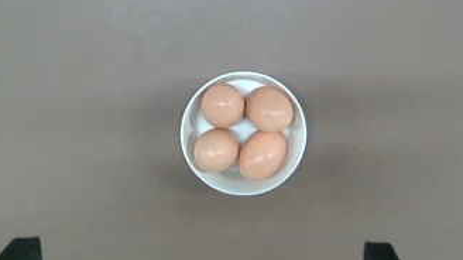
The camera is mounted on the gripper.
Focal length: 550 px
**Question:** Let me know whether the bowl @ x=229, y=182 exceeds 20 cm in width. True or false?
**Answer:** false

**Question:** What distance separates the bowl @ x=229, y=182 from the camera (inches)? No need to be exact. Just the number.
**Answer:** 21

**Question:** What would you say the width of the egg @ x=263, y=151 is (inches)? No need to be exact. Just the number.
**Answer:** 2

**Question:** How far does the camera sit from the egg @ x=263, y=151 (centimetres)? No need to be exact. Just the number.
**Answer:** 52

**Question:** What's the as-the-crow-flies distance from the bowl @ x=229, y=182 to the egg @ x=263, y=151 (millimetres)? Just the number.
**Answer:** 47

